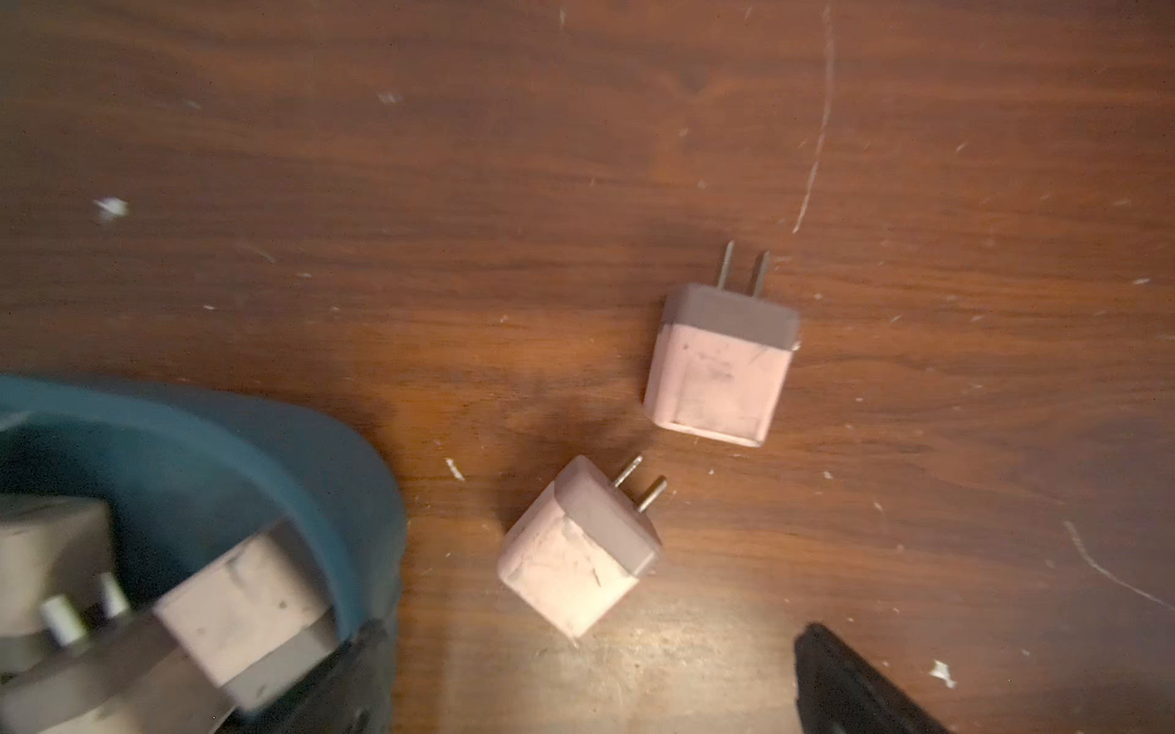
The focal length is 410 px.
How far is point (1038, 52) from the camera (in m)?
0.156
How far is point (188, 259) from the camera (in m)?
0.138
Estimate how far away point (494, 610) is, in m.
0.163
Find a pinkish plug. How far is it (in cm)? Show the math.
Pixel: (581, 546)
Endpoints: (542, 493), (639, 577)
Size in the image = sqrt((639 - 542)^2 + (577 - 493)^2) = 128 px
Physical size ≈ 4.1 cm
Distance from the camera = focal length * physical size / size in the image = 410 * 4.1 / 128 = 13.1 cm
